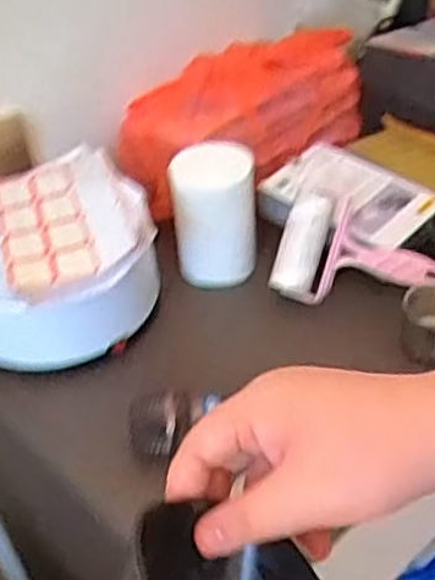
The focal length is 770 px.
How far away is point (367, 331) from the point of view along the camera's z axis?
2.881ft

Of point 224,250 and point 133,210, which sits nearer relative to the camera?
point 133,210

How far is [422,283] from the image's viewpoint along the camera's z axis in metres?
0.720

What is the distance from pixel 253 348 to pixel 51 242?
0.287 meters

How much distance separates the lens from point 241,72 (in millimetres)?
875

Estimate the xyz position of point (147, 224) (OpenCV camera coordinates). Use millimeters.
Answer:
(-63, -59, 687)

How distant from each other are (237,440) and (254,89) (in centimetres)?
63.6

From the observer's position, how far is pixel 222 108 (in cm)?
85.5

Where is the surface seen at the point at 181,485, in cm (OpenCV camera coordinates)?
(-1.5, 7.9, 30.9)

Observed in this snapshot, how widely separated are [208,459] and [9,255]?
430mm

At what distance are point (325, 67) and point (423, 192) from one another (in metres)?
0.204

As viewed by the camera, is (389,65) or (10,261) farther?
(389,65)

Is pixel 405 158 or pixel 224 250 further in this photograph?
pixel 405 158

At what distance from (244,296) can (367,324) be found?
14.3cm

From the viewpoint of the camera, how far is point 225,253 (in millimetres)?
784

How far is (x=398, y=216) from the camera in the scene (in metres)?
0.790

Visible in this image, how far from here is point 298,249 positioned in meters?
0.746

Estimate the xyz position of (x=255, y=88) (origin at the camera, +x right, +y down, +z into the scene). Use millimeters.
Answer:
(44, -227, 873)

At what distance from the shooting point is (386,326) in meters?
0.869

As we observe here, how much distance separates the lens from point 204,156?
2.495ft

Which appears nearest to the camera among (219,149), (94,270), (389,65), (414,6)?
(94,270)

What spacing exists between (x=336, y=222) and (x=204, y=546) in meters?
0.530

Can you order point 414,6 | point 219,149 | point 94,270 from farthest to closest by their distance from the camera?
1. point 414,6
2. point 219,149
3. point 94,270
